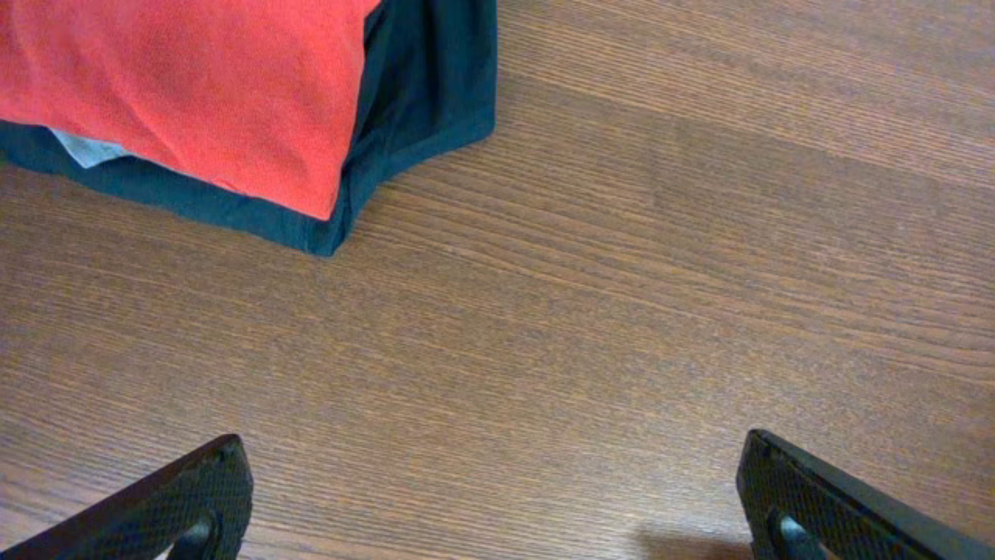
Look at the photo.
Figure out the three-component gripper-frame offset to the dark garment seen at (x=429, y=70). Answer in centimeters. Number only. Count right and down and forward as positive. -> -3.4, -5.6, 20.2
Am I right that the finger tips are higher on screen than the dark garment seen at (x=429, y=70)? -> no
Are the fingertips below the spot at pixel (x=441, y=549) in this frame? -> no
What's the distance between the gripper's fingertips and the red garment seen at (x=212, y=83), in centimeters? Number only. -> 14.8
